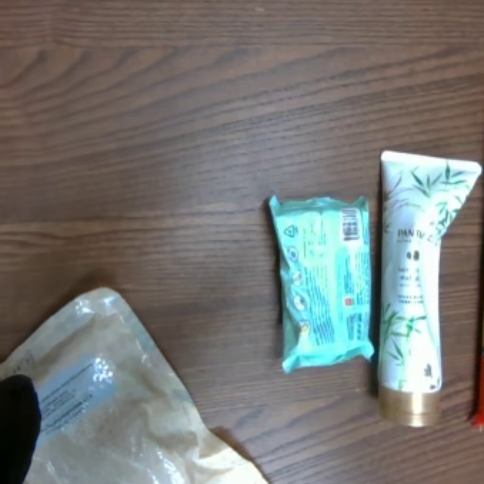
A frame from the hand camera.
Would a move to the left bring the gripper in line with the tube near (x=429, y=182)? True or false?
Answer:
false
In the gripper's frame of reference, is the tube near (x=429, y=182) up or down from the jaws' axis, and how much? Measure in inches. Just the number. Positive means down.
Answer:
1.8
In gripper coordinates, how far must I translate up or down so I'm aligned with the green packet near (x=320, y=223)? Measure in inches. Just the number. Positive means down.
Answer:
2.8
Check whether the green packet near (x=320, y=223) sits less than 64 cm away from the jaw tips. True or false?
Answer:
true
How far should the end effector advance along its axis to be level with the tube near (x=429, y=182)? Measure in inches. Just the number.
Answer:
10.7
